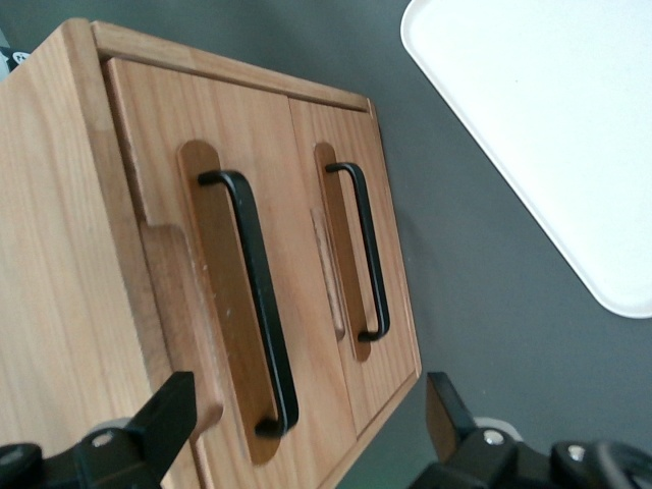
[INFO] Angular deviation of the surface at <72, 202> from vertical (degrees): 89
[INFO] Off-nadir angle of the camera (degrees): 36
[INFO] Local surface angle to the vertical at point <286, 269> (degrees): 2
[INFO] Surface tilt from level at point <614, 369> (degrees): 0
